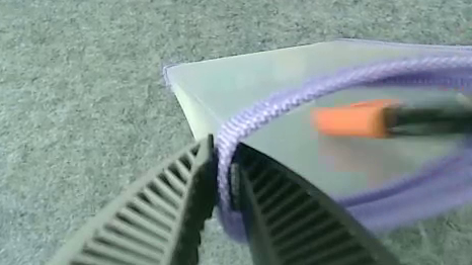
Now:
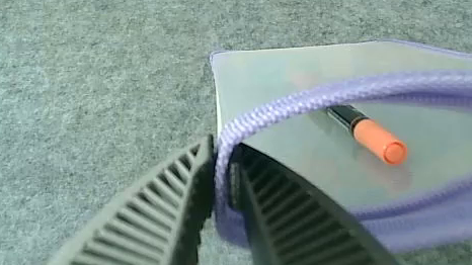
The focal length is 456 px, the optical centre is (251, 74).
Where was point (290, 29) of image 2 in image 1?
[229, 41]
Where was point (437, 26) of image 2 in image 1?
[368, 22]
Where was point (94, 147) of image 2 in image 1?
[44, 183]
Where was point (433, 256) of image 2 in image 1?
[386, 243]
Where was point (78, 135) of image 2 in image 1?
[26, 173]
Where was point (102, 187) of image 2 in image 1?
[55, 223]
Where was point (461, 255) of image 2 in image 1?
[412, 239]
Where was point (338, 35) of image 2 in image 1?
[277, 42]
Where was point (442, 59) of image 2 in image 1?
[375, 53]
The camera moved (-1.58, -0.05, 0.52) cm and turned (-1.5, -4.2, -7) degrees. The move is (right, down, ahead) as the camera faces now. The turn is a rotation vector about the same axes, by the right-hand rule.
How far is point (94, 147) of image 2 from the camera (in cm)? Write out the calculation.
In image 1: (44, 183)
Lens distortion: small
Corrected for the turn = (44, 183) rotated by (1.5, 4.2, 7) degrees = (73, 144)
Disparity in x = 73 - 94 = -21 px
Pixels from centre = 73 - 251 = -178 px
Depth = (focal length * move right - pixels from centre * move ahead) / disparity = (456 * (-1.58) - (-178) * 0.52) / (-21) = (-720.48 - (-92.56)) / (-21) = -627.92 / (-21) = 29.9 cm
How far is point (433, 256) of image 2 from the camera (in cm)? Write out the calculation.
In image 1: (386, 243)
Lens distortion: small
Corrected for the turn = (386, 243) rotated by (1.5, 4.2, 7) degrees = (400, 251)
Disparity in x = 400 - 433 = -33 px
Pixels from centre = 400 - 251 = 149 px
Depth = (focal length * move right - pixels from centre * move ahead) / disparity = (456 * (-1.58) - 149 * 0.52) / (-33) = (-720.48 - 77.48) / (-33) = -797.96 / (-33) = 24.2 cm
